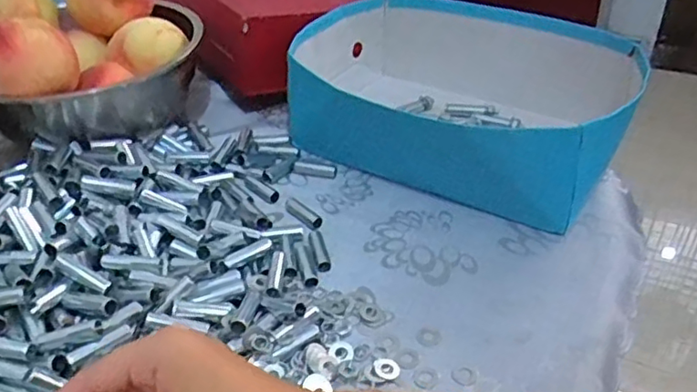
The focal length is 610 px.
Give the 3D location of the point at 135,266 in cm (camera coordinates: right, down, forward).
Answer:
(-14.5, 4.9, 42.1)

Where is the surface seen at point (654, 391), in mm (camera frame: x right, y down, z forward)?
(688, 440, 1315)

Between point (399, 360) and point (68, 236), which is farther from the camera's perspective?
point (68, 236)

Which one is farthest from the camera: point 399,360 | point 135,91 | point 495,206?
point 135,91

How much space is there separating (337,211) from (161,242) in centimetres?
14.8

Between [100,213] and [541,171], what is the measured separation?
34.1cm

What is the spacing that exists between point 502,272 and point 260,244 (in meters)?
0.188

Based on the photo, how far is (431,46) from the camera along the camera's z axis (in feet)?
2.340

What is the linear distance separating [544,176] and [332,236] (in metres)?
0.176

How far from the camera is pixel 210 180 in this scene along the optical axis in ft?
1.848

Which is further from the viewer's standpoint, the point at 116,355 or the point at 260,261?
the point at 260,261

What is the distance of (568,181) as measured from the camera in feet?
1.576

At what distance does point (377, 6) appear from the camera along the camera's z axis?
2.219ft

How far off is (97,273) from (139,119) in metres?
0.218

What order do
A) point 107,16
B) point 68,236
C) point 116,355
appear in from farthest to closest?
point 107,16 > point 68,236 > point 116,355

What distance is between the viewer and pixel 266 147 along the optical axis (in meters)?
0.609

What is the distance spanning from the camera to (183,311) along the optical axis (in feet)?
1.336

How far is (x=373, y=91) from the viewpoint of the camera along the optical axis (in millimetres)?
708

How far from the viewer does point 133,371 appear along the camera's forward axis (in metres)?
0.267

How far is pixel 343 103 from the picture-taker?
52.7cm

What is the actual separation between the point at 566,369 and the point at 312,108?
0.318 meters

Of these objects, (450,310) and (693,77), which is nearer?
(450,310)

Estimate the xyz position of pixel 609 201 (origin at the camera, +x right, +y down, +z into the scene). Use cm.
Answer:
(23.1, 0.6, 53.2)
